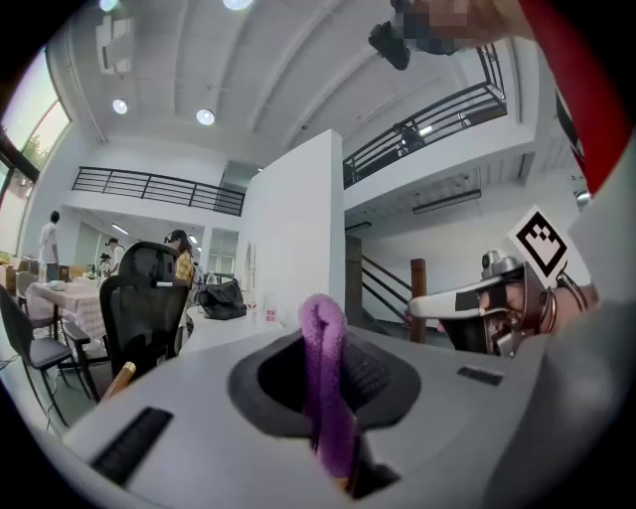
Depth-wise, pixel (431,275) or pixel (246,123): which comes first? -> pixel (431,275)
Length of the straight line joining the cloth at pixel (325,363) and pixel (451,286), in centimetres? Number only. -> 315
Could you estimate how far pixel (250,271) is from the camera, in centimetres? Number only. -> 178
